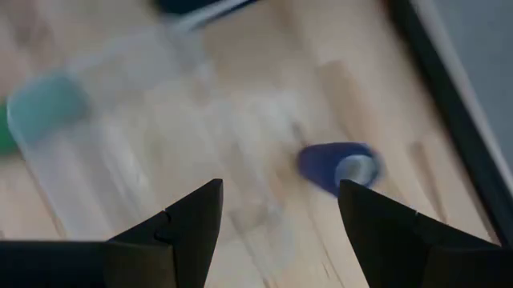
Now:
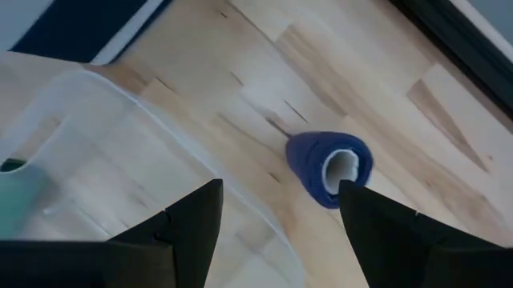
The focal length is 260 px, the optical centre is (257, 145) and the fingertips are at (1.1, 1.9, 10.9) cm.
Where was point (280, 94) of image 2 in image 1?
[309, 110]
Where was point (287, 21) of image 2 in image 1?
[338, 56]
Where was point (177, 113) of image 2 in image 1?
[222, 92]
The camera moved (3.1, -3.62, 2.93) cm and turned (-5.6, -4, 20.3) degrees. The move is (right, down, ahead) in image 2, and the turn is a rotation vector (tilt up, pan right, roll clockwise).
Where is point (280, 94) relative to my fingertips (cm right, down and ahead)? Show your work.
Match in image 1: (309, 110)
Lens distortion: small
Without the rotation = (309, 110) rotated by (5.6, 4, -20.3) degrees = (309, 64)
Parallax in y = 64 - 94 = -30 px
Pixels from centre = 64 - 145 = -81 px
Depth = (focal length * move down - pixels from centre * move ahead) / parallax = (260 * (-3.62) - (-81) * 2.93) / (-30) = (-941.2 - (-237.33)) / (-30) = -703.87 / (-30) = 23.5 cm
Right of the camera = (x - centre x) * depth / focal length = (280 - 257) * 23.5 / 260 = 2.1 cm
Down from the camera = (y - centre y) * depth / focal length = (94 - 145) * 23.5 / 260 = -4.6 cm
Offset = (right, down, depth) - fingertips = (2.1, -4.6, 23.5) - (1.1, 1.9, 10.9) = (1.0, -6.5, 12.6) cm
Between the fingers? no
